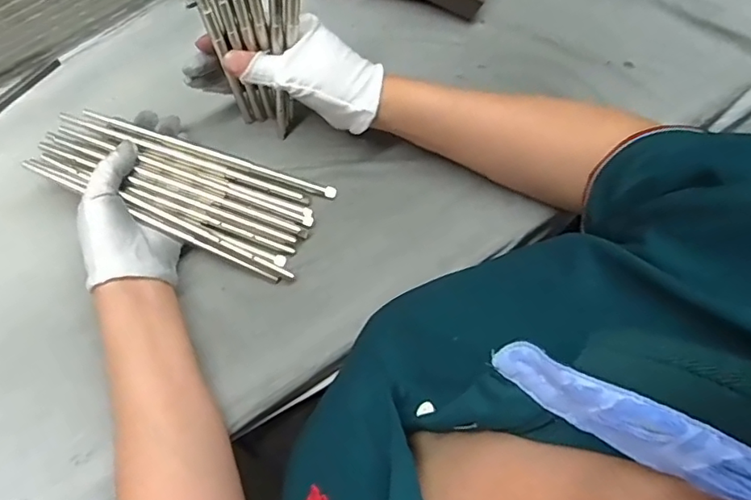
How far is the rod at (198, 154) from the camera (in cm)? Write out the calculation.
Edge pixels: (68, 114), (333, 198)
Actual span ≈ 22.8 cm
Span in the image = √((333 - 68)² + (198 - 114)²) = 278 px
Focal length ≈ 540 px
Distance from the camera = focal length × actual span / span in the image = 540 × 22.8 / 278 = 44.3 cm
